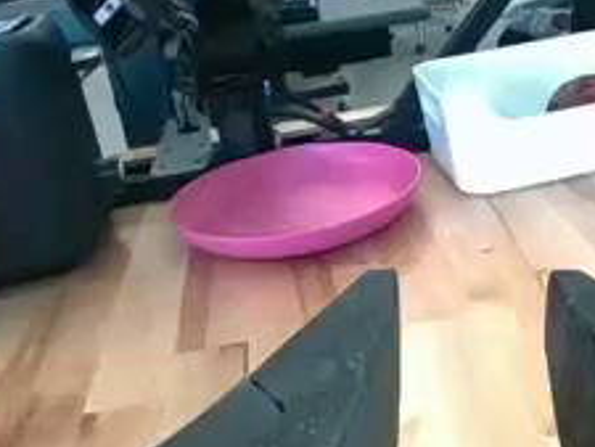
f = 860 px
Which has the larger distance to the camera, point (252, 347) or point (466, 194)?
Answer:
Point (466, 194) lies farther out.
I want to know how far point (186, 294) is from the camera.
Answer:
Roughly 57.7 cm.
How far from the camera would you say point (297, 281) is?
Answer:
Looks like 56.6 cm.
